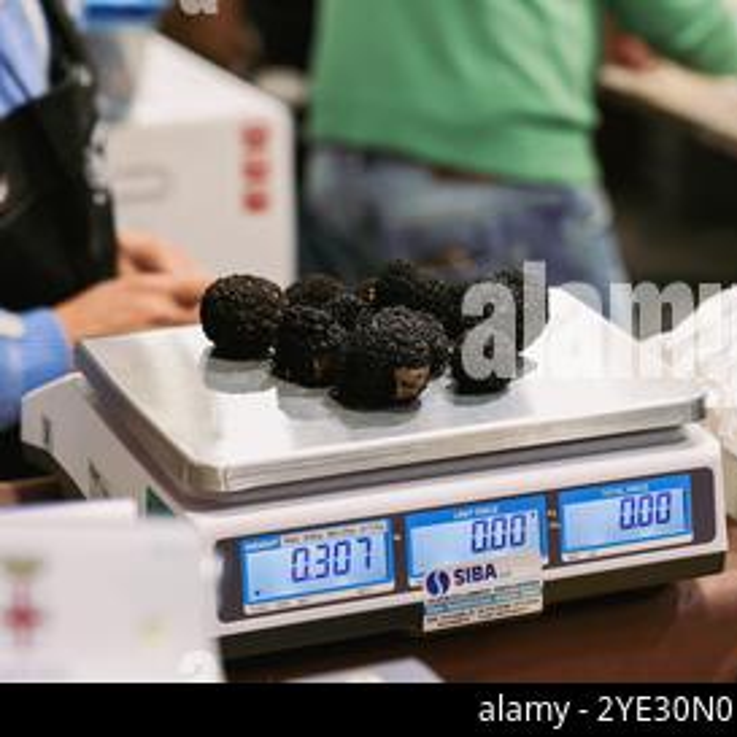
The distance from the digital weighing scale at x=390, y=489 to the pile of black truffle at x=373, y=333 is 0.09 metres.
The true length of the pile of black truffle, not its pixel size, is 0.18 metres.
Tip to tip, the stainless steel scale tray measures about 0.30 metres.
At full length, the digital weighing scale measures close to 0.36 metres.
